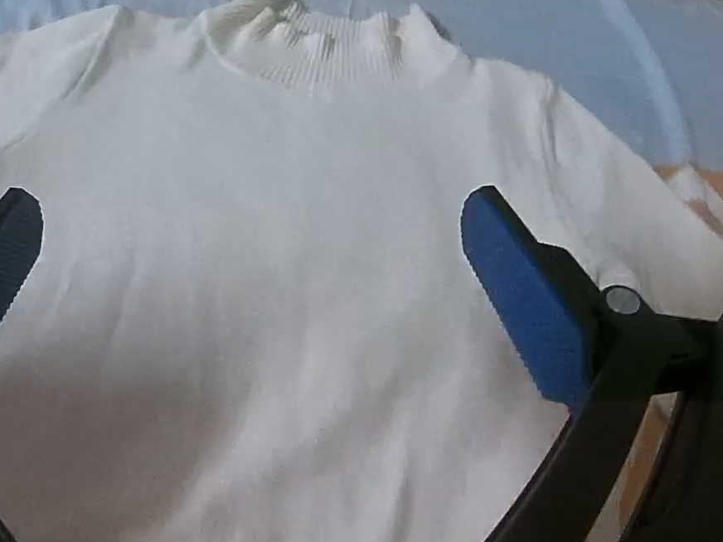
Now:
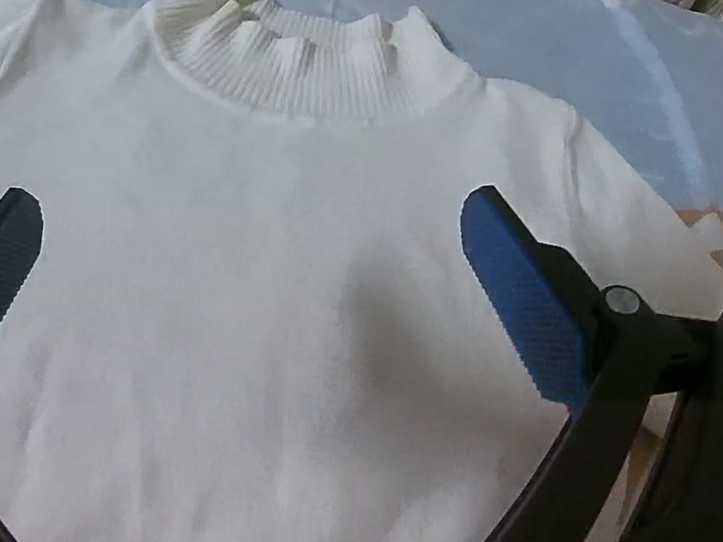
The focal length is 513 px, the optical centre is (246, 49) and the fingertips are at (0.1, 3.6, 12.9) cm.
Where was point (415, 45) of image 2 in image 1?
[416, 35]
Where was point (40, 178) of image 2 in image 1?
[120, 149]
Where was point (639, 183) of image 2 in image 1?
[614, 142]
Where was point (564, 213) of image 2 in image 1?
[541, 164]
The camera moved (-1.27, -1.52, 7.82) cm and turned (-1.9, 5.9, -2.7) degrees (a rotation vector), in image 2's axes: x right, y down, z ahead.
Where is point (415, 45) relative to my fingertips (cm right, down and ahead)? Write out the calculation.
Match in image 1: (416, 35)
Lens distortion: small
Corrected for the turn = (416, 35) rotated by (1.9, -5.9, 2.7) degrees = (360, 25)
Shift in x = 360 − 415 = -55 px
Pixels from centre = 360 − 246 = 114 px
Depth = (focal length × move right − pixels from centre × move ahead) ÷ shift = (513 × (-1.27) − 114 × 7.82) ÷ (-55) = (-651.51 − 891.48) ÷ (-55) = -1542.99 ÷ (-55) = 28.1 cm
Right of the camera ≈ 9.6 cm
Down from the camera ≈ -0.2 cm
Offset = (right, down, depth) − fingertips = (9.6, -0.2, 28.1) − (0.1, 3.6, 12.9) = (9.5, -3.8, 15.2) cm
Between the fingers? no
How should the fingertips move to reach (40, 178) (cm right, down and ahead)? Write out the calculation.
Match in image 1: (120, 149)
Lens distortion: too large to triangulate
Depth by eye ≈ 20.9 cm
Right of the camera ≈ -9.2 cm
Down from the camera ≈ 5.7 cm
Offset = (right, down, depth) − fingertips = (-9.2, 5.7, 20.9) − (0.1, 3.6, 12.9) = (-9.3, 2.1, 8.0) cm
Between the fingers? no
